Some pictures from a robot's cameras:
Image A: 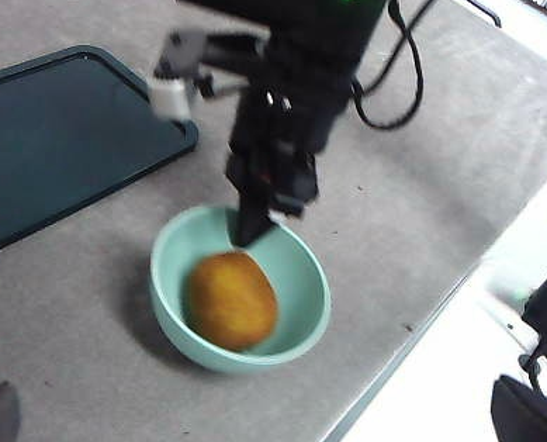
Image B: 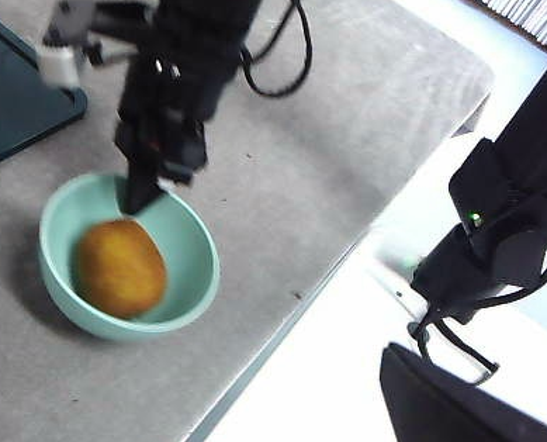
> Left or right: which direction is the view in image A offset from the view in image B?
left
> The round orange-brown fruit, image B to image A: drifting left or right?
right
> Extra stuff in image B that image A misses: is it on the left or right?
right
